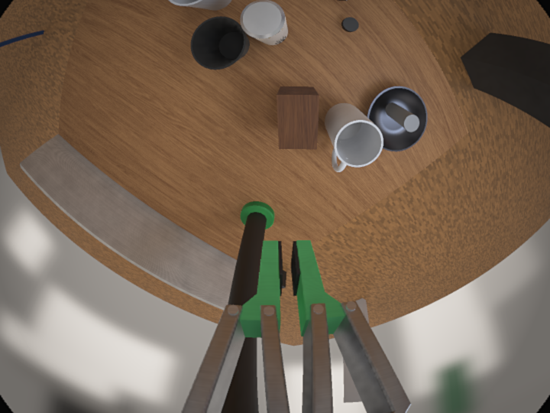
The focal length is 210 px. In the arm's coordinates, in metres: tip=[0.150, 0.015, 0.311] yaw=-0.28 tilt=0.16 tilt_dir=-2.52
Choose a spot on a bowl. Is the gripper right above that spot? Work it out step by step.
Bowl: at (390, 127)
Spot straight below the gripper: (292, 128)
Error right in the image ≈ 0.204 m
Error up in the image ≈ -0.003 m
Image right, in the arm's axes = (cos(yaw), sin(yaw)) = (cos(-0.28), sin(-0.28)) = (0.961, -0.276)
Image up, in the arm's axes = (-sin(yaw), cos(yaw)) = (0.276, 0.961)
Move = error right · image right + error up · image up = 0.204 · (0.961, -0.276) + (-0.003) · (0.276, 0.961) = (0.195, -0.059) m
New position = tip + move = (0.150, 0.015) + (0.195, -0.059) = (0.345, -0.044) m
Length of the move = √(0.195² + (-0.059)²) = 0.204 m
Lined up (within 0.02 m)? 0.204 ≥ 0.02, so no
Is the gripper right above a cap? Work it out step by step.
Cap: at (350, 24)
Spot straight below the gripper: (292, 128)
Error right in the image ≈ 0.090 m
Error up in the image ≈ 0.182 m
Image right, in the arm's axes = (cos(yaw), sin(yaw)) = (cos(-0.28), sin(-0.28)) = (0.961, -0.276)
Image up, in the arm's axes = (-sin(yaw), cos(yaw)) = (0.276, 0.961)
Move = error right · image right + error up · image up = 0.090 · (0.961, -0.276) + 0.182 · (0.276, 0.961) = (0.137, 0.150) m
New position = tip + move = (0.150, 0.015) + (0.137, 0.150) = (0.287, 0.165) m
Length of the move = √(0.137² + 0.150²) = 0.203 m
Lined up (within 0.02 m)? 0.203 ≥ 0.02, so no
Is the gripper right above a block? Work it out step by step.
Block: at (297, 117)
Spot straight below the gripper: (292, 128)
Error right in the image ≈ 0.007 m
Error up in the image ≈ 0.019 m
Image right, in the arm's axes = (cos(yaw), sin(yaw)) = (cos(-0.28), sin(-0.28)) = (0.961, -0.276)
Image up, in the arm's axes = (-sin(yaw), cos(yaw)) = (0.276, 0.961)
Move = error right · image right + error up · image up = 0.007 · (0.961, -0.276) + 0.019 · (0.276, 0.961) = (0.012, 0.016) m
New position = tip + move = (0.150, 0.015) + (0.012, 0.016) = (0.162, 0.031) m
Length of the move = √(0.012² + 0.016²) = 0.02000 m
Lined up (within 0.02 m)? 0.02000 ≥ 0.02, so no
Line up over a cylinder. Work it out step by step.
Cylinder: at (402, 117)
Spot straight below the gripper: (292, 128)
Error right in the image ≈ 0.183 m
Error up in the image ≈ 0.039 m
Image right, in the arm's axes = (cos(yaw), sin(yaw)) = (cos(-0.28), sin(-0.28)) = (0.961, -0.276)
Image up, in the arm's axes = (-sin(yaw), cos(yaw)) = (0.276, 0.961)
Move = error right · image right + error up · image up = 0.183 · (0.961, -0.276) + 0.039 · (0.276, 0.961) = (0.187, -0.013) m
New position = tip + move = (0.150, 0.015) + (0.187, -0.013) = (0.337, 0.002) m
Length of the move = √(0.187² + (-0.013)²) = 0.187 m
Already lined up (within 0.02 m)? 0.187 ≥ 0.02, so no
